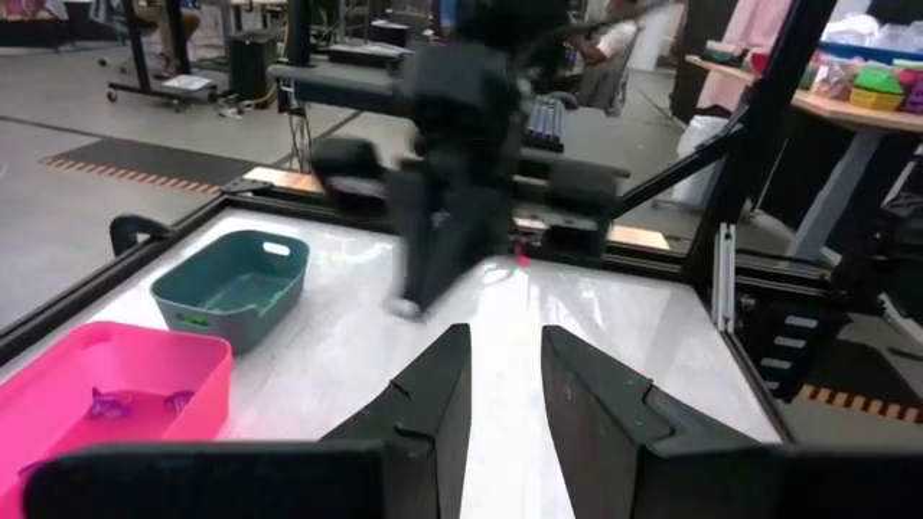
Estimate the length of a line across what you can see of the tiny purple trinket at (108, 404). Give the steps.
Actual size ≈ 3.0 cm
Edge pixels: (93, 402), (130, 409)
Size in pixels = √((130 - 93)² + (409 - 402)²) = 38 px
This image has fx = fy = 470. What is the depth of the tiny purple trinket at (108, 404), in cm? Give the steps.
Distance from the camera = focal length · actual size / size in pixels = 470 · 3.0 / 38 = 37.1 cm
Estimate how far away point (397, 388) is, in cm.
7.3
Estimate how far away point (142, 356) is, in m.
0.384
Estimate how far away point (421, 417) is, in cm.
6.4
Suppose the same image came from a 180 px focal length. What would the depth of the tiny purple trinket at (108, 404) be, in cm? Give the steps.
Distance from the camera = focal length · actual size / size in pixels = 180 · 3.0 / 38 = 14.2 cm
